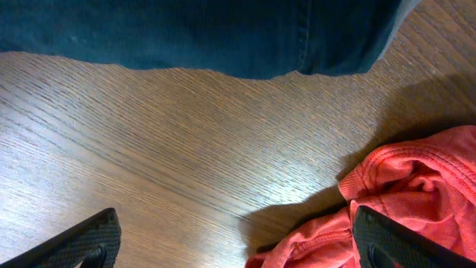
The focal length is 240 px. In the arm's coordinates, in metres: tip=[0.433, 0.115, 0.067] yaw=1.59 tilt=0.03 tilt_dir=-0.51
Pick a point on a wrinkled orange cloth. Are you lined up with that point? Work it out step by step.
Wrinkled orange cloth: pixel (412, 181)
Where the gripper would land: (239, 132)
Error right in the image ≈ 0.115 m
Error up in the image ≈ -0.026 m
Image right, in the arm's axes = (cos(yaw), sin(yaw)) = (cos(1.59), sin(1.59)) = (-0.019, 1.000)
Image up, in the arm's axes = (-sin(yaw), cos(yaw)) = (-1.000, -0.019)
Move = error right × image right + error up × image up = 0.115 × (-0.019, 1.000) + (-0.026) × (-1.000, -0.019) = (0.024, 0.115) m
New position = tip + move = (0.433, 0.115) + (0.024, 0.115) = (0.457, 0.230) m
Distance to move = √(0.024² + 0.115²) = 0.117 m
Lined up (within 0.02 m)? 0.117 ≥ 0.02, so no
